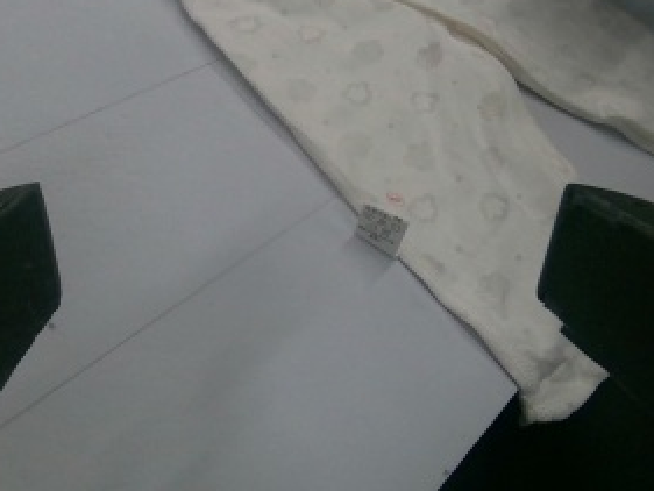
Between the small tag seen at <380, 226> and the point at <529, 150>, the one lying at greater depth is the point at <529, 150>.
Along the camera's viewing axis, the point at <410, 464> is 17.9 centimeters out.
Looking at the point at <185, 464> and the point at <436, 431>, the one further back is the point at <436, 431>.
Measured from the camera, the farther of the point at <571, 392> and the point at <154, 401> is the point at <571, 392>.
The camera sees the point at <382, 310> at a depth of 20.6 centimeters.
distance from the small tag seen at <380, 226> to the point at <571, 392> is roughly 10.0 centimeters
